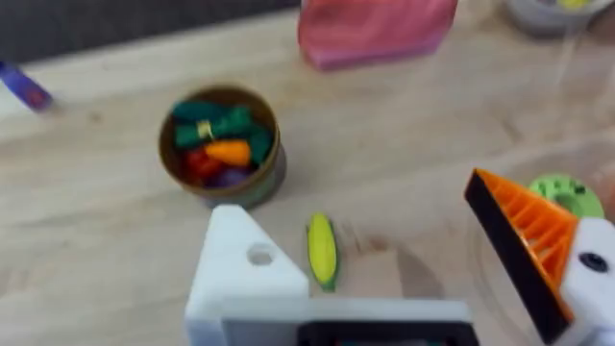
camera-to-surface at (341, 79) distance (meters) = 0.593
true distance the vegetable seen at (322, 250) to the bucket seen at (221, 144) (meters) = 0.185
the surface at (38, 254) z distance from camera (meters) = 0.477
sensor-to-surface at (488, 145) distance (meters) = 0.515
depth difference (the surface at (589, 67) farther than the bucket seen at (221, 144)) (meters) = 0.126
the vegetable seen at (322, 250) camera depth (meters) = 0.426
